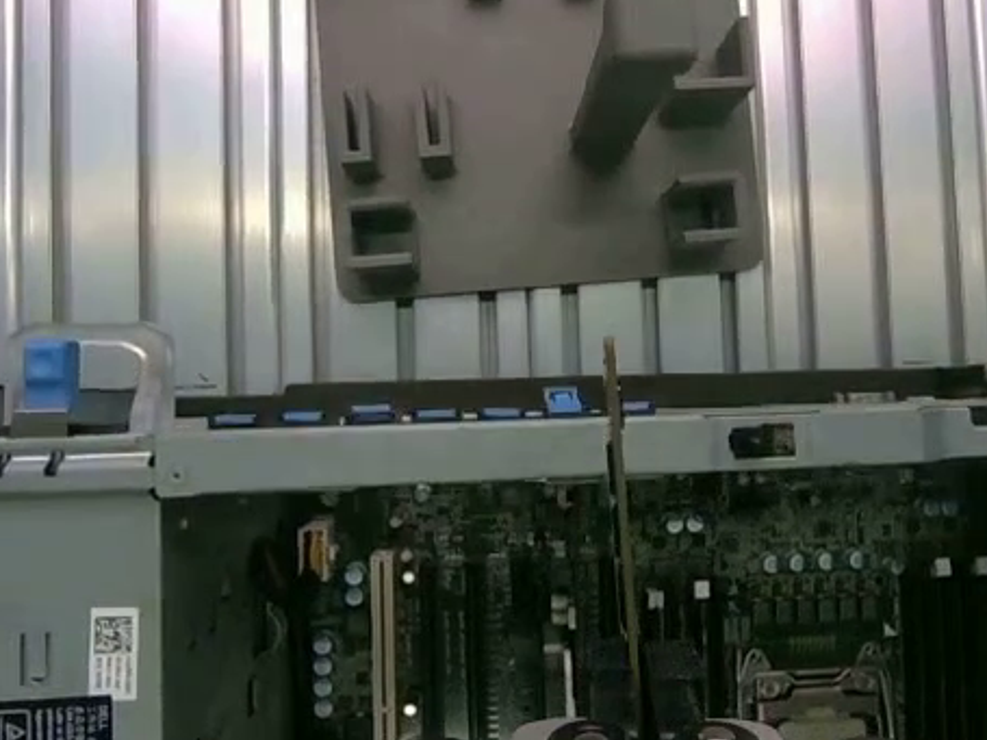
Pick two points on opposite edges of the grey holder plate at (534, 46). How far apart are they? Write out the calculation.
True size: about 20.3 cm
Edges: (322, 80), (752, 43)
Size in the image = sqrt((752 - 322)^2 + (80 - 43)^2) = 432 px
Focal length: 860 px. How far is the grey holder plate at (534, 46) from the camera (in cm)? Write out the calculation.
Depth = focal length * true size / size in the image = 860 * 20.3 / 432 = 40.4 cm
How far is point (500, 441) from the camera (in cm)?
24.5
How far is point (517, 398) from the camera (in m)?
0.401
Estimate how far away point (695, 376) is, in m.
0.409
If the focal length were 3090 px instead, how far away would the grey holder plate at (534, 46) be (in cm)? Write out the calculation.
Depth = focal length * true size / size in the image = 3090 * 20.3 / 432 = 145.2 cm
